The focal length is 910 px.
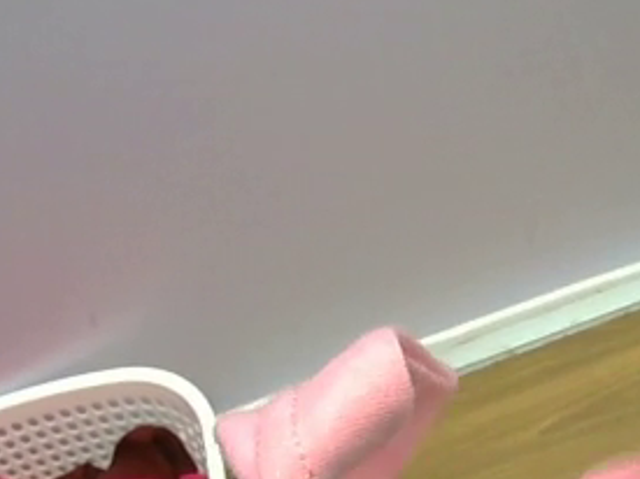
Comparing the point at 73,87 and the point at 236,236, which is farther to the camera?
the point at 236,236

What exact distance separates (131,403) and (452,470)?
0.725ft

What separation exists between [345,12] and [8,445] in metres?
0.363

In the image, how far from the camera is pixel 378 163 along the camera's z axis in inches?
23.02

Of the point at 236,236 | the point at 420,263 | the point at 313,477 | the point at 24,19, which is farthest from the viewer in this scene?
the point at 420,263

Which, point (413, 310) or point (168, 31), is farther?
point (413, 310)

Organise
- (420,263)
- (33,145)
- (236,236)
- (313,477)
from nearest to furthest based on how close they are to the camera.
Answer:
(313,477), (33,145), (236,236), (420,263)

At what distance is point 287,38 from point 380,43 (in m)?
0.055

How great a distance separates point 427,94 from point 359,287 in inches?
5.83

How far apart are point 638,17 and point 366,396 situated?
20.05 inches

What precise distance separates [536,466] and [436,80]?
0.254 m

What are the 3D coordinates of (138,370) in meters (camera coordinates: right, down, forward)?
(-0.121, 0.088, 0.601)

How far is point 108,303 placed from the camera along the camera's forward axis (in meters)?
0.592

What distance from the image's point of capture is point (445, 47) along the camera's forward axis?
549 mm

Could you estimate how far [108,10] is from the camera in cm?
48.3

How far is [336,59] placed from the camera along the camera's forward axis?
53.4 centimetres

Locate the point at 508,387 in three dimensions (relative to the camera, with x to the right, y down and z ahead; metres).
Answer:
(0.134, 0.105, 0.640)

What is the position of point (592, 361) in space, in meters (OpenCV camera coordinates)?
(0.193, 0.087, 0.641)

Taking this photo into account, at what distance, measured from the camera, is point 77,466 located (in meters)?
0.632

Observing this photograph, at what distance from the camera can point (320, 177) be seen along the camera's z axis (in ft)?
1.900

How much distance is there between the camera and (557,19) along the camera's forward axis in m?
0.558

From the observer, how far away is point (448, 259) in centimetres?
64.9

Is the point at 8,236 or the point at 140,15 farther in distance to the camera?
the point at 8,236
